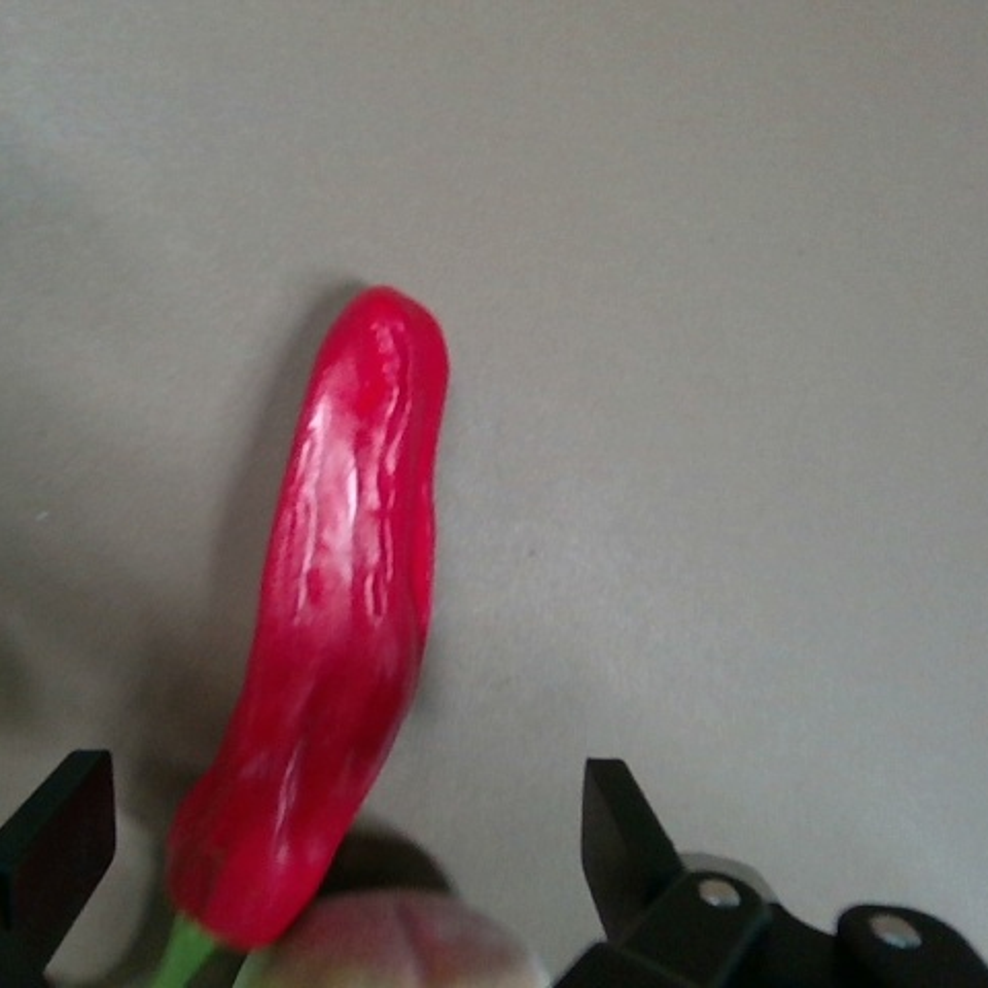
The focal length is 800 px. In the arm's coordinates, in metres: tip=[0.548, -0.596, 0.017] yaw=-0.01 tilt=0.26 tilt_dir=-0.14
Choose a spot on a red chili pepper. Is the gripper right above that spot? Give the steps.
Red chili pepper: at (258, 832)
Where the gripper would land: (349, 804)
Offset right in the picture ≈ -0.019 m
Offset up in the picture ≈ 0.003 m
Picture right, in the arm's axes = (cos(yaw), sin(yaw)) = (cos(-0.01), sin(-0.01)) = (1.000, -0.010)
Picture up, in the arm's axes = (-sin(yaw), cos(yaw)) = (0.010, 1.000)
Move = offset right × picture right + offset up × picture up = -0.019 × (1.000, -0.010) + 0.003 × (0.010, 1.000) = (-0.019, 0.003) m
Goal = tip + move = (0.548, -0.596) + (-0.019, 0.003) = (0.529, -0.593) m
Length of the move = √((-0.019)² + 0.003²) = 0.019 m
Lined up (within 0.02 m)? 0.019 < 0.02, so yes
